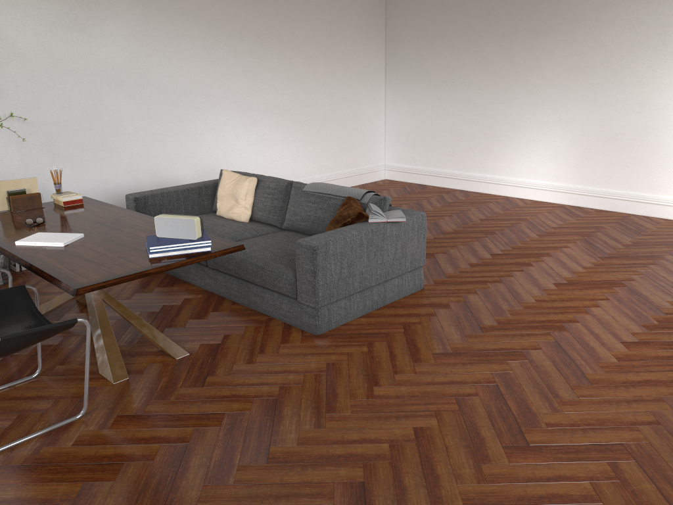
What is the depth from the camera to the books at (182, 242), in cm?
340.8
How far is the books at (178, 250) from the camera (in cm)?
340.6
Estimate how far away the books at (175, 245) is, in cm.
341.3
